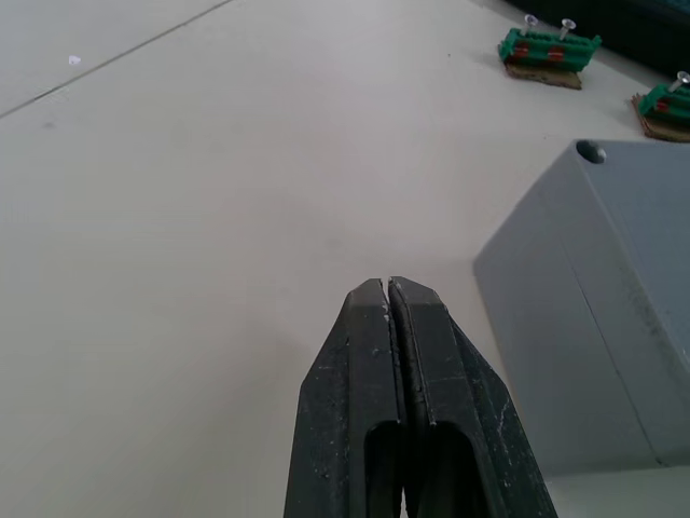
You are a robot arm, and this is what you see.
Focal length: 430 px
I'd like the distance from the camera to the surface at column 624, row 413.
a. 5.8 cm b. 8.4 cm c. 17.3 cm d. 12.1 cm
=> b
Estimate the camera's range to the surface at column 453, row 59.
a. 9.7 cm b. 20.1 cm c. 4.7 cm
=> b
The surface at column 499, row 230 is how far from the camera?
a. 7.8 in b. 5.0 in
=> b
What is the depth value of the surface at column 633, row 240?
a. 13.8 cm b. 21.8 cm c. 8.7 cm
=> c
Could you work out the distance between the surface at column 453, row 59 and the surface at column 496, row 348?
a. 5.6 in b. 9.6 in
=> a
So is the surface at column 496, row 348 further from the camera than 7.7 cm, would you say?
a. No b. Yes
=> b
